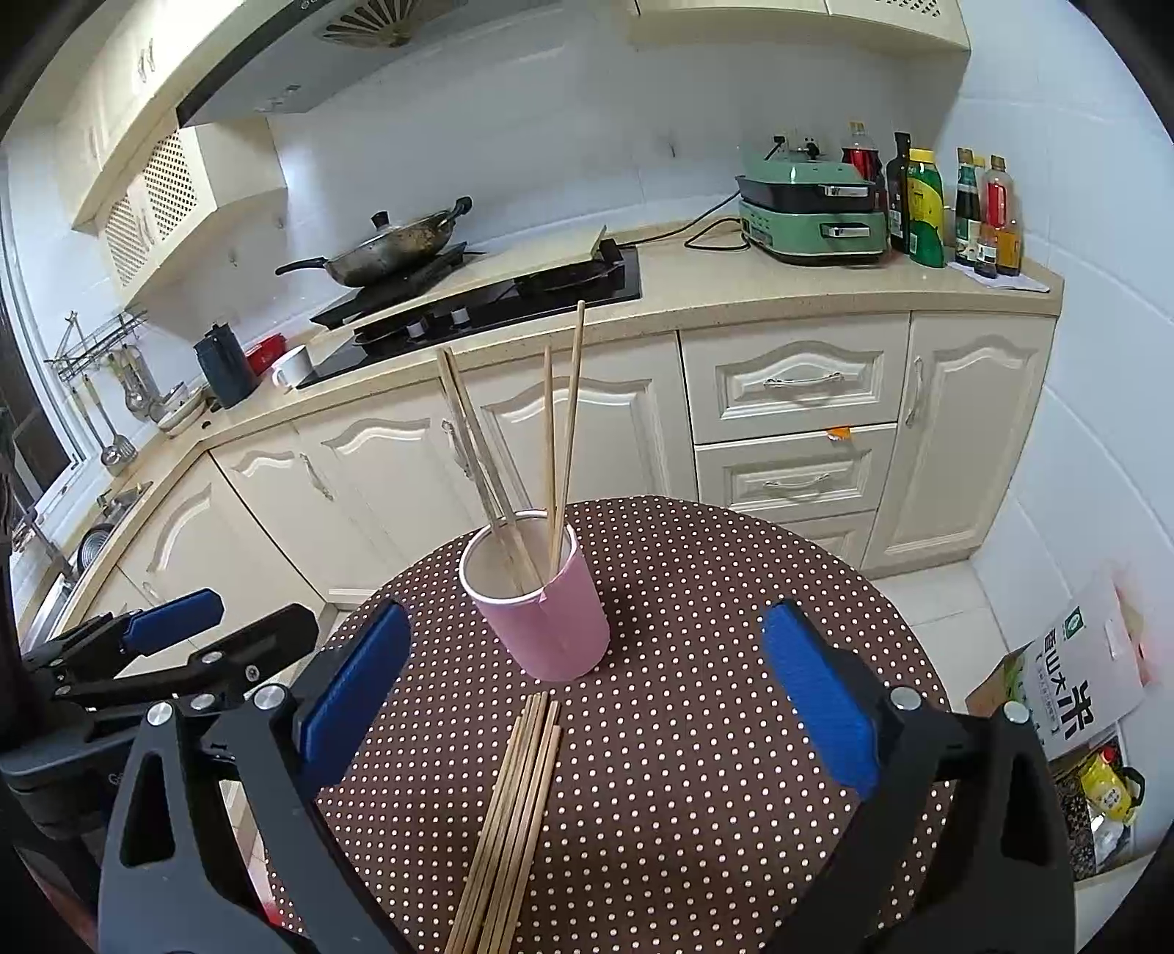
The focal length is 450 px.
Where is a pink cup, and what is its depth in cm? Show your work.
Location: (556, 634)
Edges: (487, 620), (591, 578)
Size in the image = √((591 - 487)² + (620 - 578)²) = 112 px
True size ≈ 7.3 cm
Depth = focal length × true size / size in the image = 450 × 7.3 / 112 = 29.3 cm
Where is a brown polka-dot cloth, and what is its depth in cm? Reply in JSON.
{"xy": [695, 809], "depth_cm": 22.3}
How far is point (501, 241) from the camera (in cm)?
108.2
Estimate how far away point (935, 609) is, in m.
0.886
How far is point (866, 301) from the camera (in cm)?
56.3
